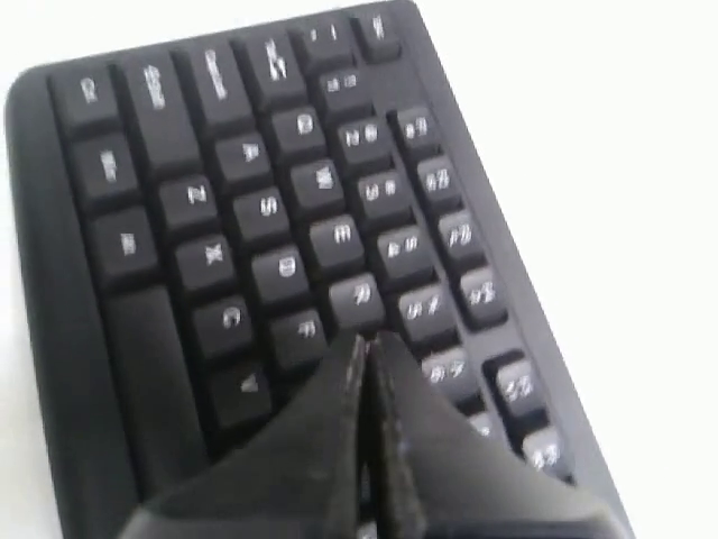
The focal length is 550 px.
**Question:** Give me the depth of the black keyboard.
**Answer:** The depth of the black keyboard is 0.16 metres.

